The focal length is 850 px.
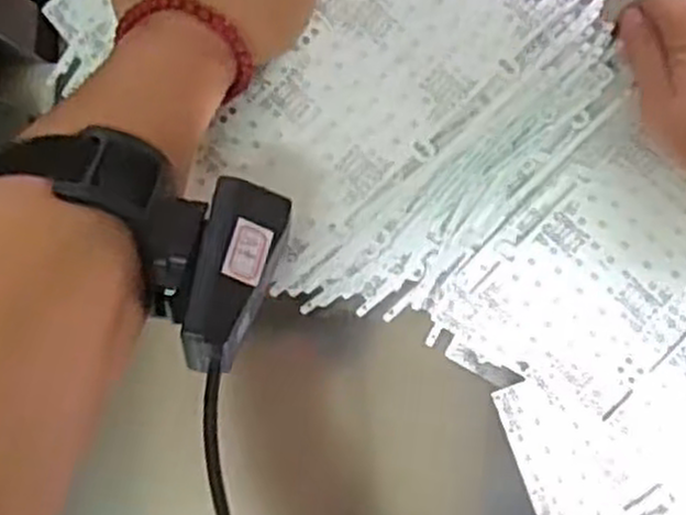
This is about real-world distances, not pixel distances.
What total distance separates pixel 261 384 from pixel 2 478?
1.127ft

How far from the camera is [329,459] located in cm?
60.5

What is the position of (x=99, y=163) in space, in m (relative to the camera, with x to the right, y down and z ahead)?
(-0.081, -0.032, 0.298)

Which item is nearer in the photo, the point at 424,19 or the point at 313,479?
the point at 424,19

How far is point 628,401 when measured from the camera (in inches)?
15.13

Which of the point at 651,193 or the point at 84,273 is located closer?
the point at 84,273

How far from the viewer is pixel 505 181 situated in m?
0.399

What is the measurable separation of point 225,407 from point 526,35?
0.320 m

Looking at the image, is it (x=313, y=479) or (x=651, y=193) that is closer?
(x=651, y=193)

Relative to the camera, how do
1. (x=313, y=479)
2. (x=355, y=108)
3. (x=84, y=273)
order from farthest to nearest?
(x=313, y=479)
(x=355, y=108)
(x=84, y=273)

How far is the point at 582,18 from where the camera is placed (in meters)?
0.380

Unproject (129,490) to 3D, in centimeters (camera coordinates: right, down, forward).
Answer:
(-11.3, 12.5, 47.9)

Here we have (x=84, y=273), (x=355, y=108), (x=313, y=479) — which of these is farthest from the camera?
(x=313, y=479)

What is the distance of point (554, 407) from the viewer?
39.3 cm

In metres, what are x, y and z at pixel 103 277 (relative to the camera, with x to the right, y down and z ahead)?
(-0.076, 0.006, 0.287)

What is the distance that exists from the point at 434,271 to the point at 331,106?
9.2 centimetres

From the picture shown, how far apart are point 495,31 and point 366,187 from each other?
0.090 meters

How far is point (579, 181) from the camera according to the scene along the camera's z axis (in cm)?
39.8

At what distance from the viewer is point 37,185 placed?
11.35 inches

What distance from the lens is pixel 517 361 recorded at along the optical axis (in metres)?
0.399

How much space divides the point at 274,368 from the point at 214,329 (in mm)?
285

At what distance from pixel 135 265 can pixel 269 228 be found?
54 mm

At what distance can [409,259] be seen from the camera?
0.400 m
